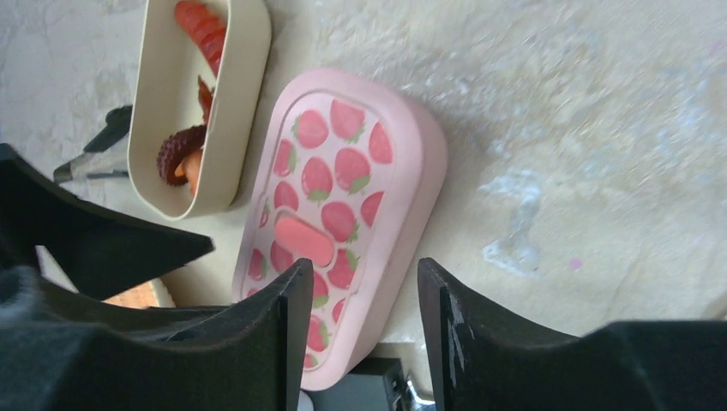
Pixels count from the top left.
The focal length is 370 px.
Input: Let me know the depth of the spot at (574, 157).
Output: 185 millimetres.
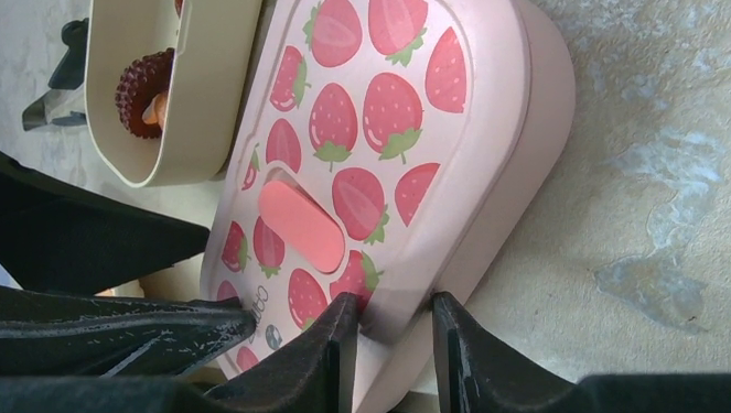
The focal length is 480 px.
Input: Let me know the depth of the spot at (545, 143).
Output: 133 millimetres.
